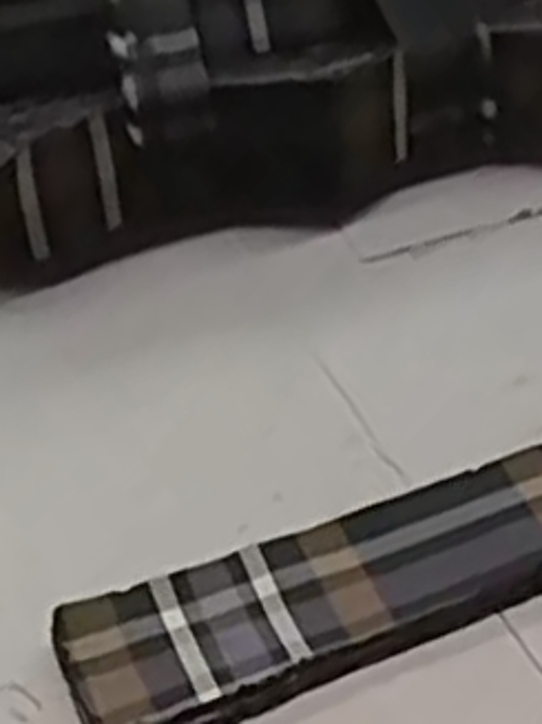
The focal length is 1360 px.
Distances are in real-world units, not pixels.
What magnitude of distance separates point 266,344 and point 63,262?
0.246 feet

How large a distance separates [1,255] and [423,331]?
0.459 ft

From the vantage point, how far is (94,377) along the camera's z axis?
45.3 centimetres

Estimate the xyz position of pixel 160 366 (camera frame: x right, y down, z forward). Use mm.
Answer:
(-36, 2, 456)

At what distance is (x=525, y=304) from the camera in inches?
18.09

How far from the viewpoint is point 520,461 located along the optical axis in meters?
0.412

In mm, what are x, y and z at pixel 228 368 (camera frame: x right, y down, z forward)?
(-14, 3, 453)

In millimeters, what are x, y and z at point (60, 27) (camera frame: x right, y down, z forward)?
(-68, -108, 463)

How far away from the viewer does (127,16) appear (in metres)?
0.464

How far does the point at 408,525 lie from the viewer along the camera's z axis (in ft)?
1.297

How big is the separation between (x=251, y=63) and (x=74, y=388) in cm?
12.9

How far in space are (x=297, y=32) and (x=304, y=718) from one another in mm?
248

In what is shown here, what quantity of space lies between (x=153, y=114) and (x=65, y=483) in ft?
0.414

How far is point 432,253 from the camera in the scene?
477mm

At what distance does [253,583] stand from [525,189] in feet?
0.665

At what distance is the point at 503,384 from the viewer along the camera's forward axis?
442 mm

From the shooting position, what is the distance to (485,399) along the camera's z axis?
1.438 feet

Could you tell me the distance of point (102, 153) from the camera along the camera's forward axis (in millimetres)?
458
